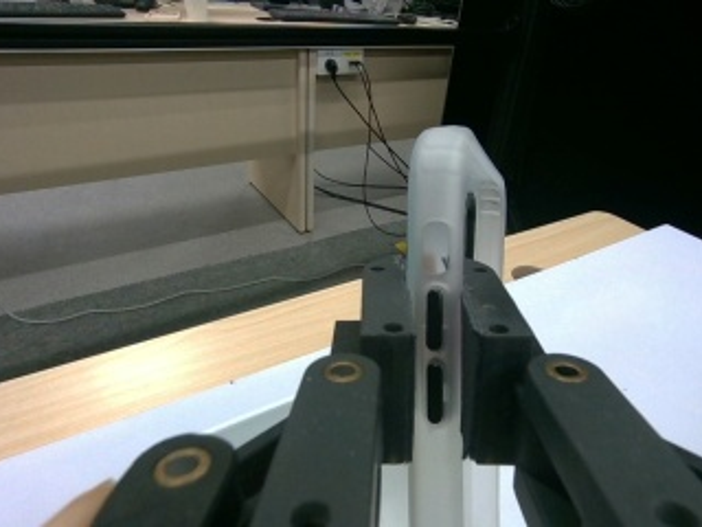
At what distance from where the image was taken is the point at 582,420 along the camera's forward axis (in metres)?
0.059

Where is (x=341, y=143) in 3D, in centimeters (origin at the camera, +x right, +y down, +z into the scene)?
(-3.2, -44.1, 176.7)

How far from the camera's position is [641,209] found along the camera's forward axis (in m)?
1.156

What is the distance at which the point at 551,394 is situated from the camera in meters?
0.065

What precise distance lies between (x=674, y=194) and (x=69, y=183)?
5.444ft

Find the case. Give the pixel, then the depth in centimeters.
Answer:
(448, 288), 9.0 centimeters

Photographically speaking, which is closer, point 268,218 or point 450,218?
point 450,218

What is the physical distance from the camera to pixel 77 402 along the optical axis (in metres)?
0.370

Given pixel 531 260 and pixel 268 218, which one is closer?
pixel 531 260

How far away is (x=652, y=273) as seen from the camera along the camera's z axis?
505mm

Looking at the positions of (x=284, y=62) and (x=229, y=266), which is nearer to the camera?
(x=284, y=62)

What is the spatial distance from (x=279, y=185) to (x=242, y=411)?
1.687m

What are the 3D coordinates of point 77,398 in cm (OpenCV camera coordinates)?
(-20.5, 10.2, 37.4)

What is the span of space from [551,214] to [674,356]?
109.5 cm

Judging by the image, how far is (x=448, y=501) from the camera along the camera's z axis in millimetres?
91

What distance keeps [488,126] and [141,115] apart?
1.048 metres

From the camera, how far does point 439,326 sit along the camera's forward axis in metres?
0.090

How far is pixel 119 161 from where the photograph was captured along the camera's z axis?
150.4 cm
